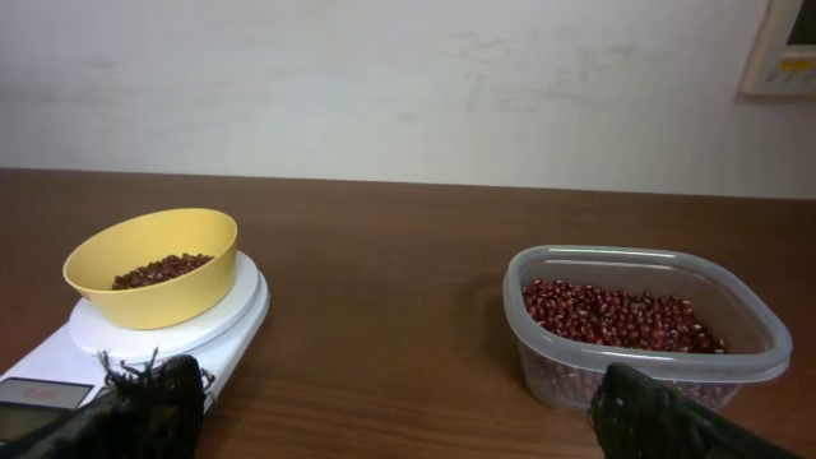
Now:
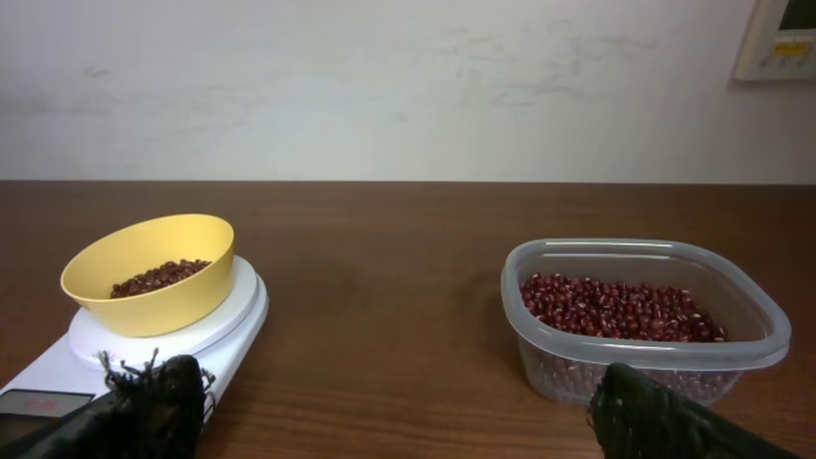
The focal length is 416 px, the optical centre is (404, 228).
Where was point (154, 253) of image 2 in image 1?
[157, 246]
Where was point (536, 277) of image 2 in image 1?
[538, 283]
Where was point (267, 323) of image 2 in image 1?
[267, 319]
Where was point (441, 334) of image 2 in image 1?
[441, 337]
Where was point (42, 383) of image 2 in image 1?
[41, 372]
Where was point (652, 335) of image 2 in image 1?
[652, 345]
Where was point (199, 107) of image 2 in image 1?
[205, 102]
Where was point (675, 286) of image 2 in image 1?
[676, 296]
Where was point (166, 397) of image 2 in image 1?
on the gripper
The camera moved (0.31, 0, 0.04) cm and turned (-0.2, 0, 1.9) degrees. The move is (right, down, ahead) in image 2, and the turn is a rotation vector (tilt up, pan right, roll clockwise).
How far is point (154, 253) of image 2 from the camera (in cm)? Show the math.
Same point in image 1: (157, 246)
Lens distortion: small
Without the rotation = (157, 246) rotated by (0.2, 0, -1.9) degrees = (158, 253)
Parallax in x = 158 - 154 = 4 px, too small to triangulate
Depth by eye ≈ 36.6 cm
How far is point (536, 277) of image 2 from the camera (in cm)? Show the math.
Same point in image 1: (538, 283)
Lens distortion: small
Without the rotation = (538, 283) rotated by (0.2, 0, -1.9) degrees = (540, 277)
Parallax in x = 540 - 536 = 4 px, too small to triangulate
Depth by eye ≈ 32.3 cm
